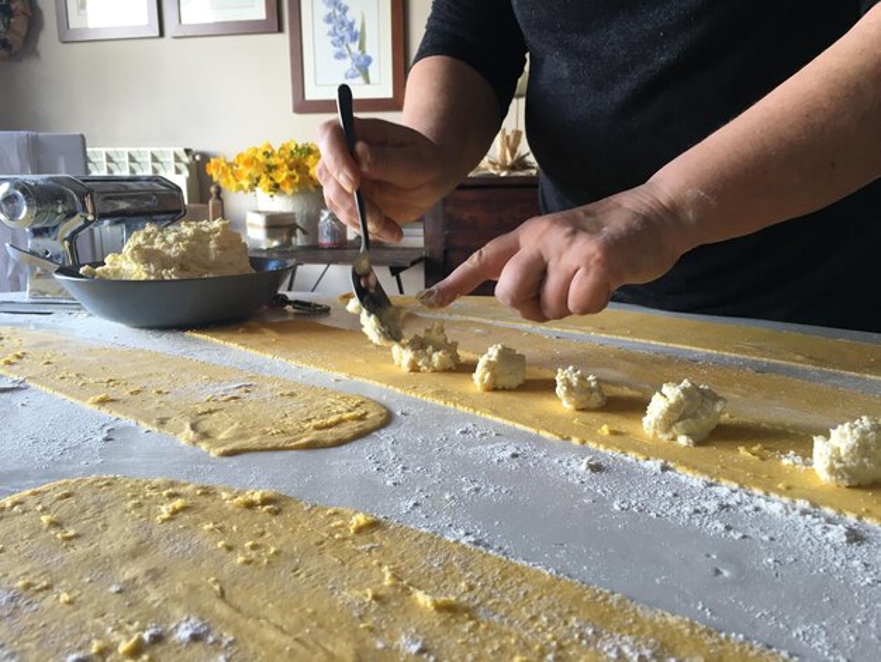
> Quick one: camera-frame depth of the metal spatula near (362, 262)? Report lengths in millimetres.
903mm
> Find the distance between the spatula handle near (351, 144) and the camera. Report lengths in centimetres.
92.9cm
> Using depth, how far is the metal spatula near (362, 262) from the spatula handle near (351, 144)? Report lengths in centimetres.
9.7cm
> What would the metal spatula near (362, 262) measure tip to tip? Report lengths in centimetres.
19.6cm
